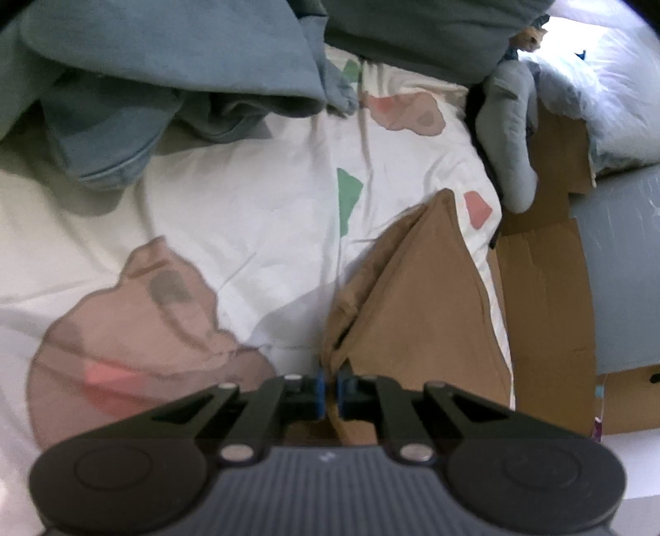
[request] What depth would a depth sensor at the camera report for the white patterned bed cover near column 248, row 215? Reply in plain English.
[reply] It's roughly 0.204 metres from the lens.
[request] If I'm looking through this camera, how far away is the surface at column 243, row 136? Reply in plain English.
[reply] Somewhere near 0.209 metres.
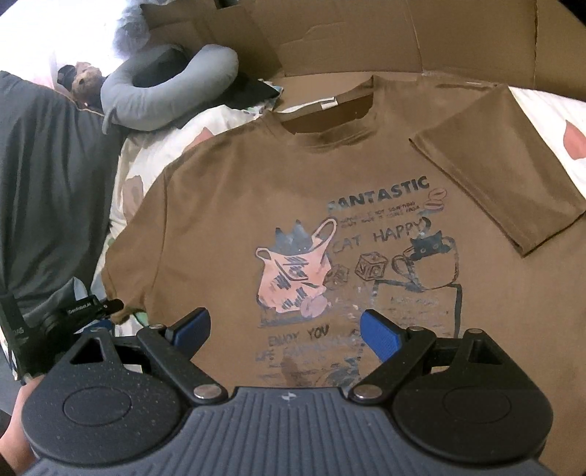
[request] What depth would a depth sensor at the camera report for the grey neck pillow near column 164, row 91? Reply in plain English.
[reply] It's roughly 0.374 metres from the lens.
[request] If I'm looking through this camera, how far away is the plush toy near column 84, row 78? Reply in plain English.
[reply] Somewhere near 0.378 metres.
